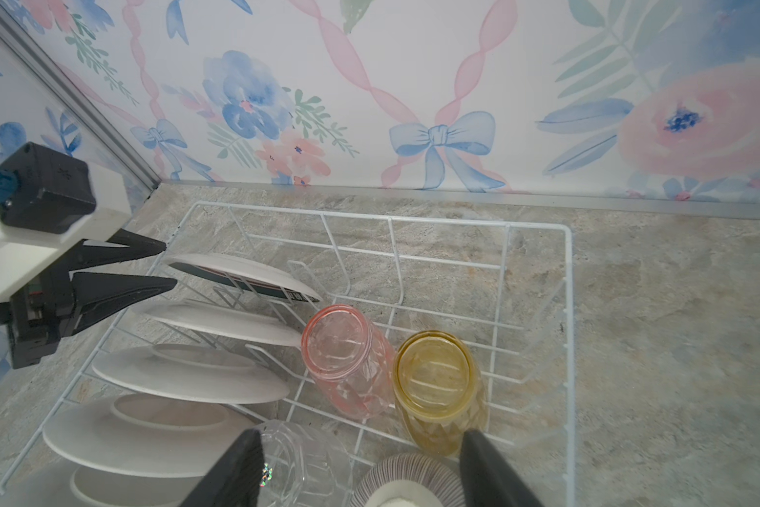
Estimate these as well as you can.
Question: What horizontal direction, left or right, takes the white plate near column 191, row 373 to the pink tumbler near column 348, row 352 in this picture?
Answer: Right.

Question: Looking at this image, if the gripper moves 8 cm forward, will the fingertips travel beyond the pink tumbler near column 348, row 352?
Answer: No.

